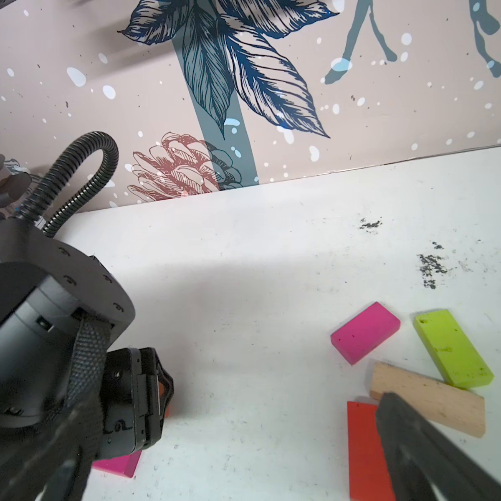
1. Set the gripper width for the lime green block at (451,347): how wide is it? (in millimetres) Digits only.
35
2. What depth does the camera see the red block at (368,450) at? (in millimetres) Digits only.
207
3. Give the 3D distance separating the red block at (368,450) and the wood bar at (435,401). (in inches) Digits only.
2.5
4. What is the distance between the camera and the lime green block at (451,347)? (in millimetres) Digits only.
237
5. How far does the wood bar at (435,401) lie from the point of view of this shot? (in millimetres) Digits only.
215
